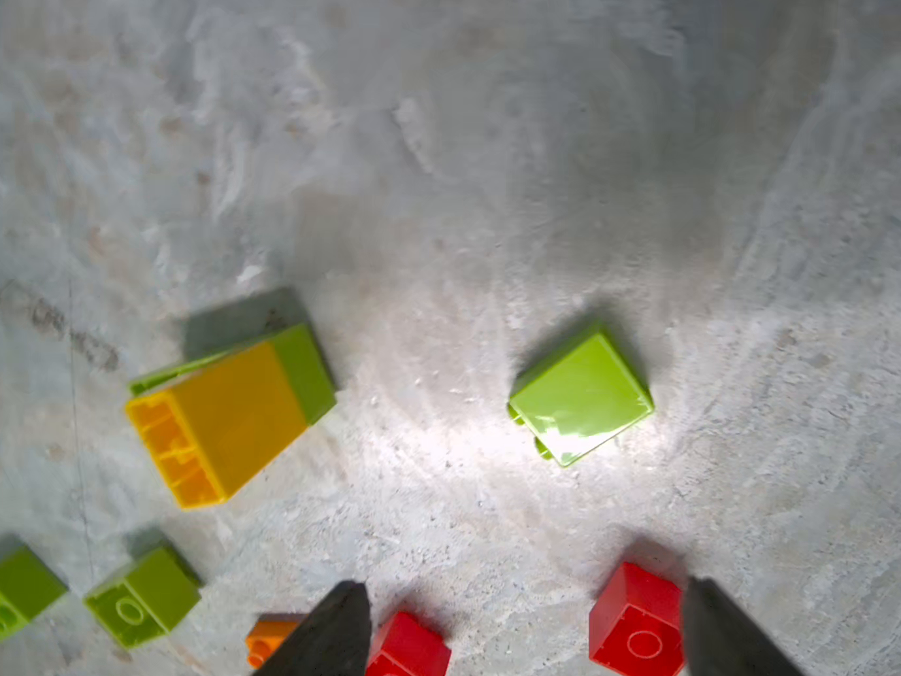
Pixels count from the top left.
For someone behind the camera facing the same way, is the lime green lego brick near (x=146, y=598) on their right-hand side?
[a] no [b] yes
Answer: [a] no
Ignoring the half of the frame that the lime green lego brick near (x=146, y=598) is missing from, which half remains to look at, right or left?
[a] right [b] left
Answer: [b] left
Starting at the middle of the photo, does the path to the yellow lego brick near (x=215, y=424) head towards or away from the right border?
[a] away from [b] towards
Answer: [a] away from
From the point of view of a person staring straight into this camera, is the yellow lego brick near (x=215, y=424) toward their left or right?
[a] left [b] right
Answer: [b] right
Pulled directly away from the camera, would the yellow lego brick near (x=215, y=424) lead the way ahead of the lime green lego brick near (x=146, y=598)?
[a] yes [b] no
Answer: [b] no
